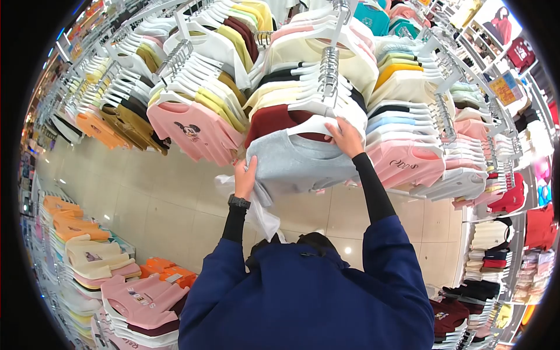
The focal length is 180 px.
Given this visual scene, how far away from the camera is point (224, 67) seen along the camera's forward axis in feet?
1.96

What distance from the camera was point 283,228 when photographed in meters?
1.51

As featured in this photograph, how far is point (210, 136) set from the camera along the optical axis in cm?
70.8

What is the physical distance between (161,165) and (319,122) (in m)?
1.72

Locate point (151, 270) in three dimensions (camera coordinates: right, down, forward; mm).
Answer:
(-1132, 711, 954)

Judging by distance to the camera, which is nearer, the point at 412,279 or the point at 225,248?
the point at 412,279

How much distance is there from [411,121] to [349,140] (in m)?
0.38

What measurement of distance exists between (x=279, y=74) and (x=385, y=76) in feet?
1.38

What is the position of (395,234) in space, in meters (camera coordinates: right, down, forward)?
(0.237, 0.122, 0.353)

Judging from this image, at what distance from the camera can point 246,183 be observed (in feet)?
1.55

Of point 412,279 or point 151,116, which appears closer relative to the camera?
point 412,279

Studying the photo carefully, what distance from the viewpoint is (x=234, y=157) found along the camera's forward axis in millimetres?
971

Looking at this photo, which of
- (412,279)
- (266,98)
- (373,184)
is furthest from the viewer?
(266,98)

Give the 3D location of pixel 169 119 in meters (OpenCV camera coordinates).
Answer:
(-0.552, -0.276, 0.621)

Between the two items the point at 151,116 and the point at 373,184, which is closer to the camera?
the point at 373,184

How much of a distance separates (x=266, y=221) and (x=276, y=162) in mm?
215

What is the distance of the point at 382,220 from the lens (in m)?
0.39

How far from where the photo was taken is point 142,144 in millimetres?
1022

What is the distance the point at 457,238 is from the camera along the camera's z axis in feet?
6.01

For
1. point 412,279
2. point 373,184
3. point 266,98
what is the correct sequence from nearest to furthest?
point 412,279
point 373,184
point 266,98

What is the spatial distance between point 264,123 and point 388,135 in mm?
464

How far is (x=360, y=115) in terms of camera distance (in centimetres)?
60.5

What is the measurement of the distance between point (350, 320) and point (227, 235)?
0.36 m
